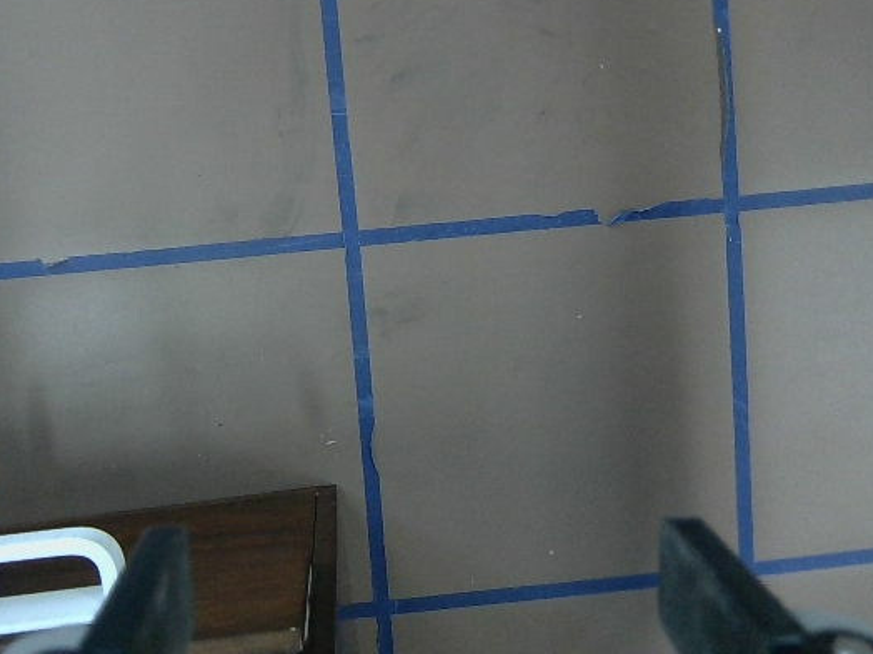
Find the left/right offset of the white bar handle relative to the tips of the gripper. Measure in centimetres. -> Left: 14.0 cm.
